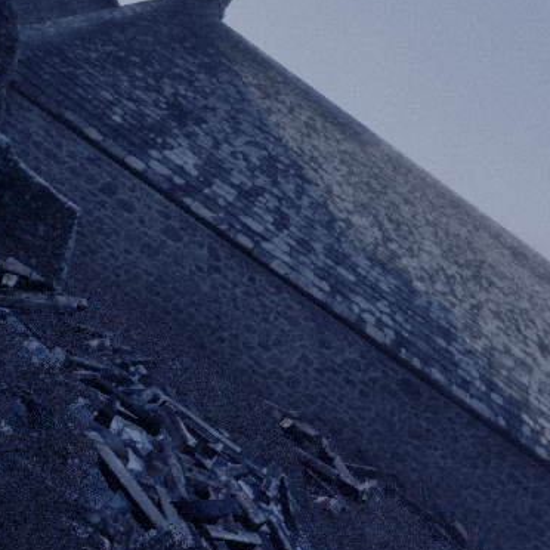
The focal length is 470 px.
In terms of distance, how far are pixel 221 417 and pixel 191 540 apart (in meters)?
3.35

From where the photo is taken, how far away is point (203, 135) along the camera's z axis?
12.3m

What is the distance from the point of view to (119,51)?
1271cm

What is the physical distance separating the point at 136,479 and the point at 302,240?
296 inches

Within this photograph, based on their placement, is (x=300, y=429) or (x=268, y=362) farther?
(x=268, y=362)

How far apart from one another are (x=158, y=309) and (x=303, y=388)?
150 inches

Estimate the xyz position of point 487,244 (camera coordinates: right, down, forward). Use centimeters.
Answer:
(749, -114, 1683)

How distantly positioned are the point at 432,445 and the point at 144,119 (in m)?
10.5

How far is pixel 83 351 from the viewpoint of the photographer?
7118 mm

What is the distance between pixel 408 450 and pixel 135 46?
13006 mm

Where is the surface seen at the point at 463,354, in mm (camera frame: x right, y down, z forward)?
(4775, 1952, 12293)

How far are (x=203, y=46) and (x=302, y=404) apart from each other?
38.0 ft

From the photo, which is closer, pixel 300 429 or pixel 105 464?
pixel 105 464

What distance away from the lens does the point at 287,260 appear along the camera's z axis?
1113 centimetres

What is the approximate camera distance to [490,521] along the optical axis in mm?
11669

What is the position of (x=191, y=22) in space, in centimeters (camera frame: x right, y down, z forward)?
(-288, -871, 1559)

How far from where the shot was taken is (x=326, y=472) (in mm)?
8303

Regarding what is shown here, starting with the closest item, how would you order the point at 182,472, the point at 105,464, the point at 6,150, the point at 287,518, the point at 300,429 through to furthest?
the point at 105,464
the point at 182,472
the point at 287,518
the point at 6,150
the point at 300,429

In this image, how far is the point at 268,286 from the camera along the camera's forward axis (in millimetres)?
11003

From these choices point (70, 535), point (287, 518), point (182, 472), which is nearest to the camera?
point (70, 535)

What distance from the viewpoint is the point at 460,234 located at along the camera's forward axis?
16233 millimetres

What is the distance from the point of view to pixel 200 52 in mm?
14738

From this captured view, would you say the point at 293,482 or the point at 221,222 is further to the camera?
the point at 221,222
